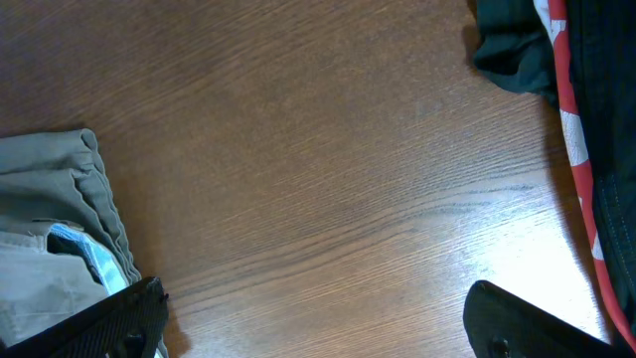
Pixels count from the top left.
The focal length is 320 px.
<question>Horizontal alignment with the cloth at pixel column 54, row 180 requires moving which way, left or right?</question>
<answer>Left.</answer>
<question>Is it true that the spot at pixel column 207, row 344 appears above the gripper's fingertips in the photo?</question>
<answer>No.</answer>
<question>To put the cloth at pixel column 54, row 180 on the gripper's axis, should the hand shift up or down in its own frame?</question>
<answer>Down.</answer>
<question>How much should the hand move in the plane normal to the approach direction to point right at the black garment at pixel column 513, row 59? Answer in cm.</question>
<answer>13.8 cm right; 5.4 cm up.</answer>
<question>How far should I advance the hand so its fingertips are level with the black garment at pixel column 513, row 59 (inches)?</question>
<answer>6.6 in.</answer>
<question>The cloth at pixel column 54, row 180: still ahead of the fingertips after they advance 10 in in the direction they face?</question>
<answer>No.</answer>
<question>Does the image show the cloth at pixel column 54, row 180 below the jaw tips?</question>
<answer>No.</answer>
